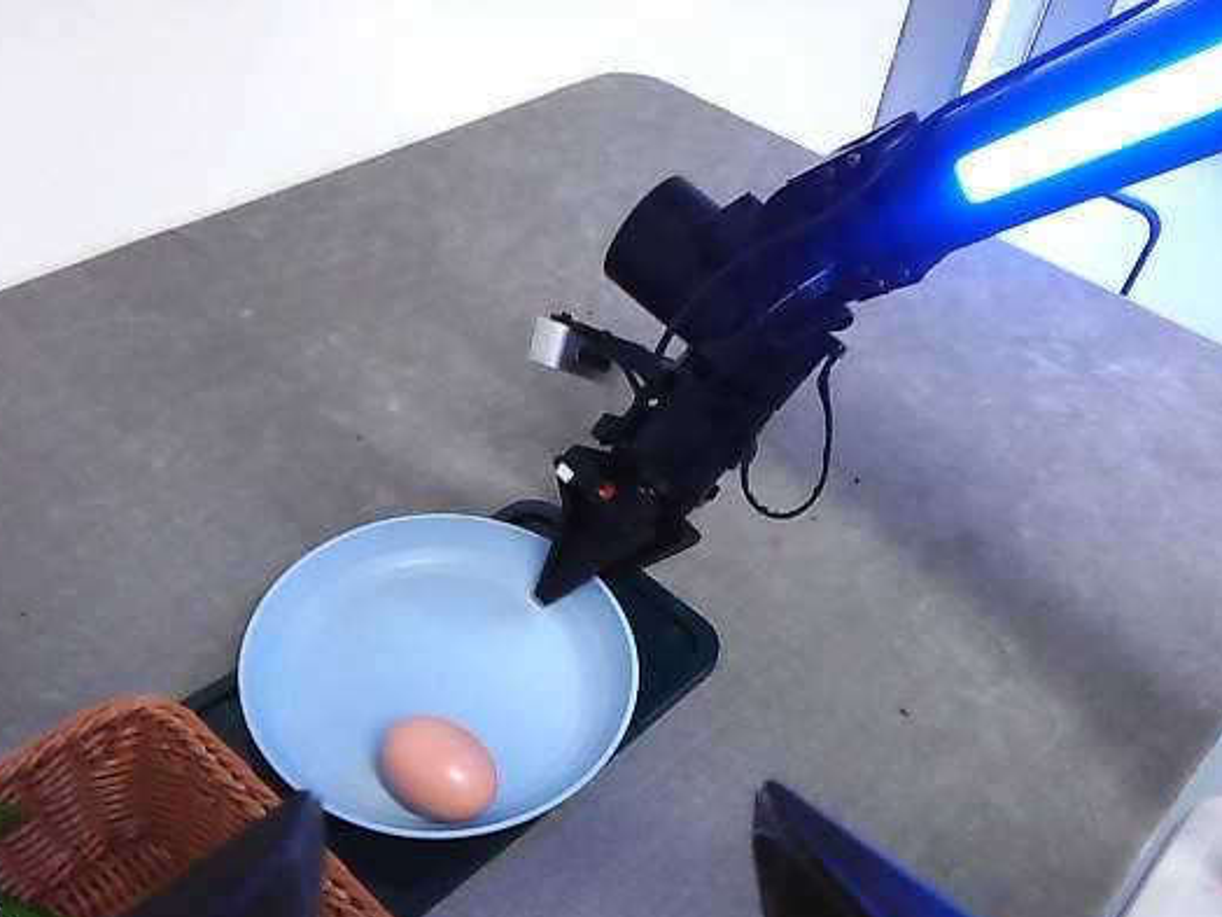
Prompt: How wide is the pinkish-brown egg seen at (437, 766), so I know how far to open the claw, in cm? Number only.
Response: 6

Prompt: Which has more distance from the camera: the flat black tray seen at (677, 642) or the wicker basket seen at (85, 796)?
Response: flat black tray

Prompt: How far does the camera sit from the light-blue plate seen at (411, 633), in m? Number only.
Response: 0.59

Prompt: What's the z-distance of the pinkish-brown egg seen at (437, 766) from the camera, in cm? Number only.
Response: 49

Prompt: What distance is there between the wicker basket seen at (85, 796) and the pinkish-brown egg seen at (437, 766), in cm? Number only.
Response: 15

